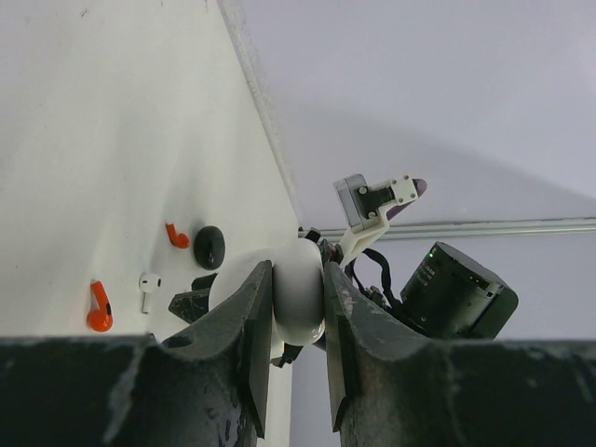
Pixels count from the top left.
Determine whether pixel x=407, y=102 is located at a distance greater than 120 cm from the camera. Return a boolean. False
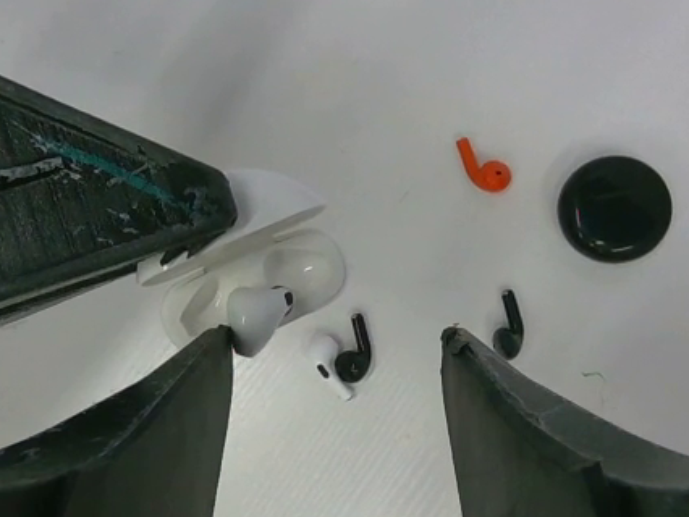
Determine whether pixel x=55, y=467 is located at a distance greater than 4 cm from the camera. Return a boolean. True
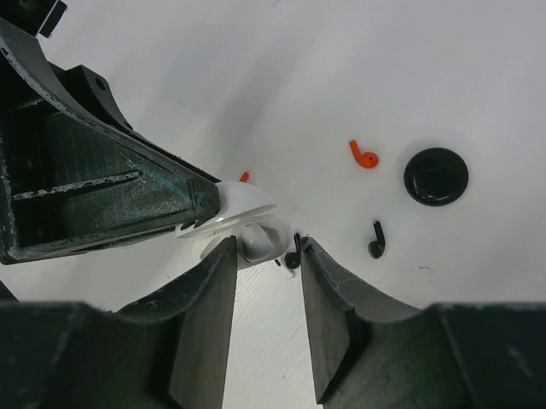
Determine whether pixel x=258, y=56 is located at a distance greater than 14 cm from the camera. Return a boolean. True
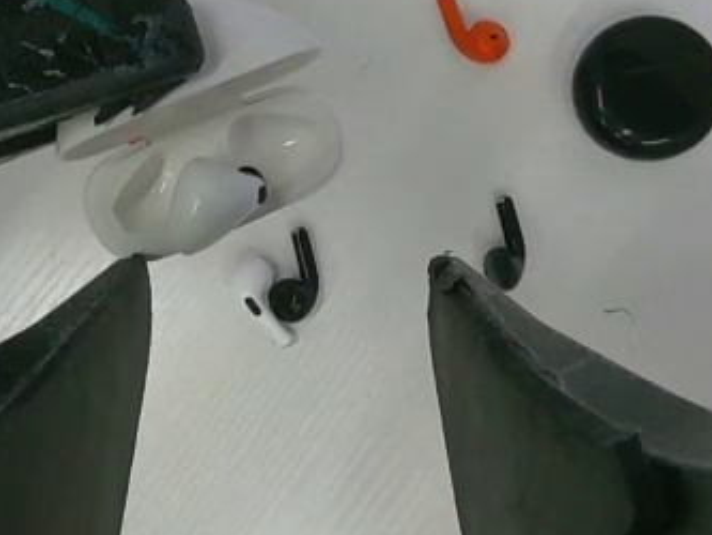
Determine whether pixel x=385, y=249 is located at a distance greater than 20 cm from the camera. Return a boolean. True
